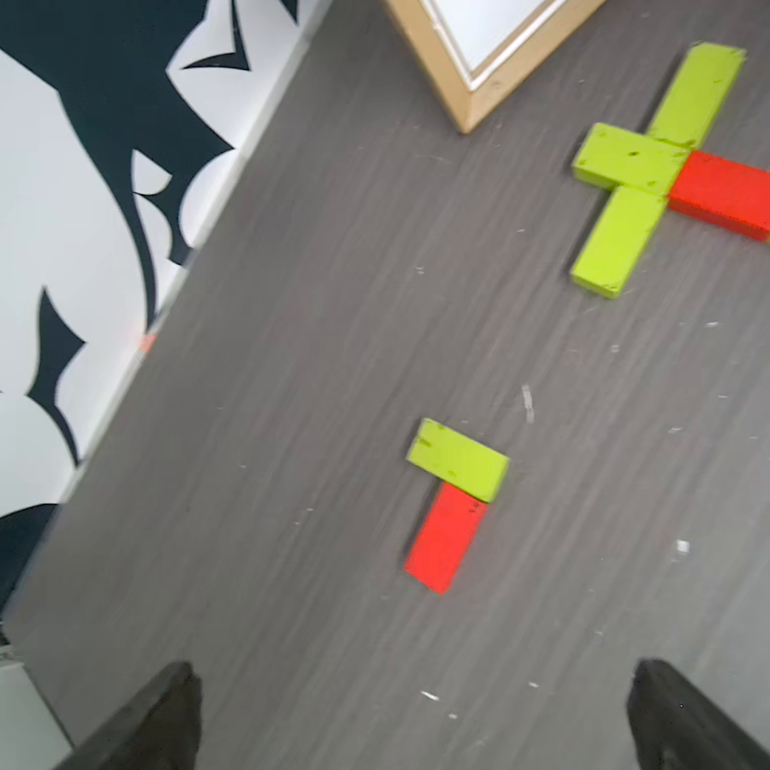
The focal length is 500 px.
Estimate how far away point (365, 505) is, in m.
0.355
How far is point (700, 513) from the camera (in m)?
0.276
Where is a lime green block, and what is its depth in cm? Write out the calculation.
Position in the image: (712, 65)
Endpoints: (671, 143), (720, 45)
Size in pixels = sqrt((720 - 671)^2 + (143 - 45)^2) = 110 px
Real size ≈ 6.1 cm
Depth = focal length * real size / size in pixels = 500 * 6.1 / 110 = 27.7 cm
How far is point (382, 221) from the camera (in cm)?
38.3
